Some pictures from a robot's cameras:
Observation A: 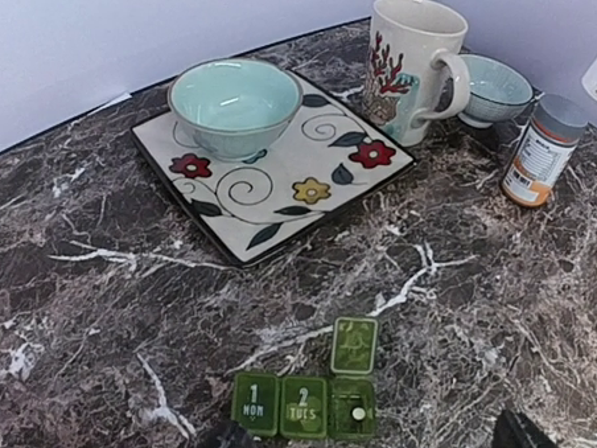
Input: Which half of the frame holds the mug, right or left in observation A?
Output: right
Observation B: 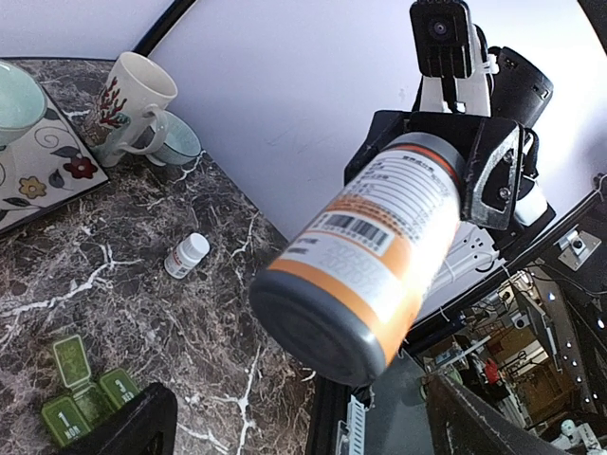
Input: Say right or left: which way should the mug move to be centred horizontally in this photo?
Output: right
